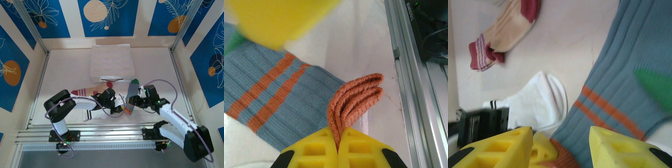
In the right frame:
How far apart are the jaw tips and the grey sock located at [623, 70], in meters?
The Euclidean distance from the gripper fingertips to the grey sock located at [623, 70] is 0.093 m.
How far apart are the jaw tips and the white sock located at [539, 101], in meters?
The Euclidean distance from the gripper fingertips to the white sock located at [539, 101] is 0.144 m.
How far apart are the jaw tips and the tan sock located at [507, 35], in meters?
The Euclidean distance from the gripper fingertips to the tan sock located at [507, 35] is 0.242 m.
